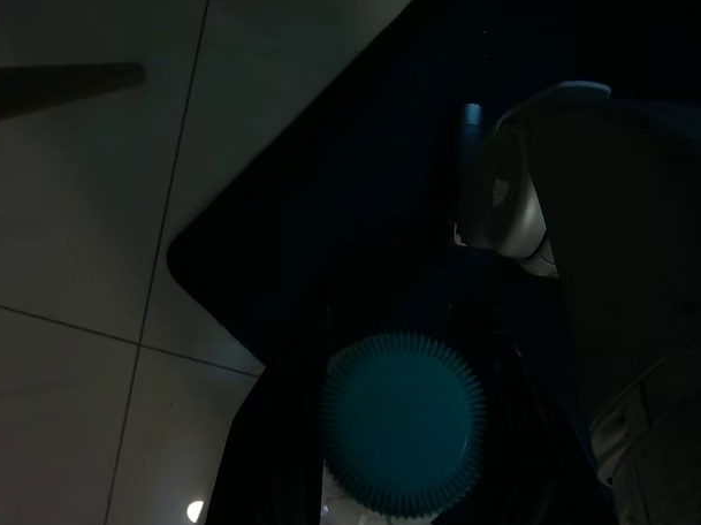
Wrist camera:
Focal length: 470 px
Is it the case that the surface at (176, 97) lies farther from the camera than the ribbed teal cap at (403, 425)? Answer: Yes.
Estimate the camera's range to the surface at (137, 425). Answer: About 63.4 cm.
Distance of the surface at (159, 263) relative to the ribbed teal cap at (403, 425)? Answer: About 56.8 cm.
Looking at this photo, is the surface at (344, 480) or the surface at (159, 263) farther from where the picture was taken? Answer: The surface at (159, 263).
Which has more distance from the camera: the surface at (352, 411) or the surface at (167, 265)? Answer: The surface at (167, 265).
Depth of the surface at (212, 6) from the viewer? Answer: About 52.1 cm.
